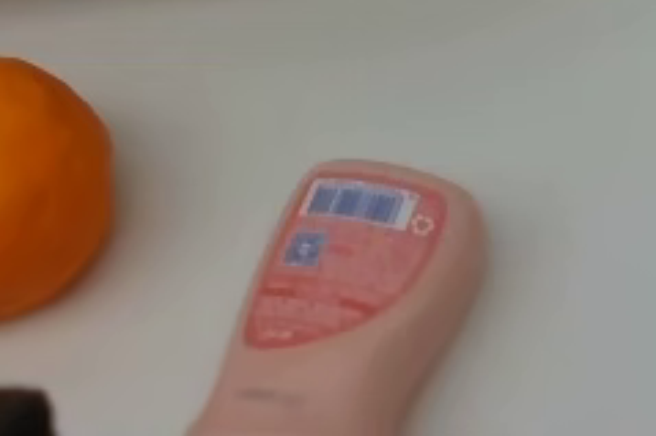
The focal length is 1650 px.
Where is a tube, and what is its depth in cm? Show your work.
Pixel: (330, 360)
Edges: (233, 347), (407, 427)
Size in pixels = sqrt((407 - 233)^2 + (427 - 347)^2) = 192 px
Physical size ≈ 4.5 cm
Distance = focal length * physical size / size in pixels = 1650 * 4.5 / 192 = 38.7 cm
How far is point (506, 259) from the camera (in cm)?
42.3
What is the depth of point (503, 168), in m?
0.444
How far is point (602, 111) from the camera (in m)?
0.453
